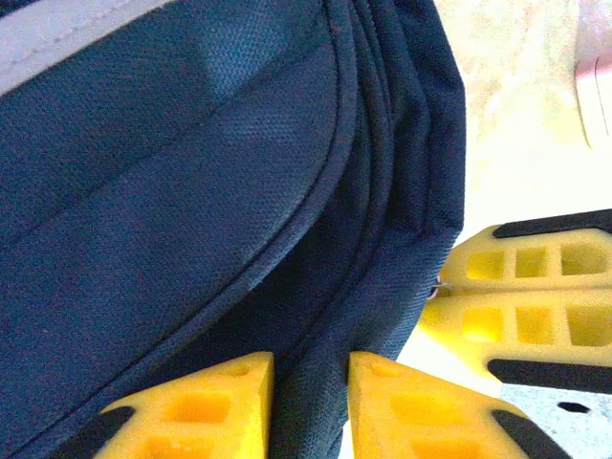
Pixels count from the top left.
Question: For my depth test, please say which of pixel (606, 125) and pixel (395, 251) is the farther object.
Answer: pixel (606, 125)

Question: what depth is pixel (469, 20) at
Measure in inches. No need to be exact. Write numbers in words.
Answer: nine inches

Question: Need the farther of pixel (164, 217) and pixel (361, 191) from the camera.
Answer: pixel (361, 191)

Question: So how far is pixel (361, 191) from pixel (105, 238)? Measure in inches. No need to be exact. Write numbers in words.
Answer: three inches

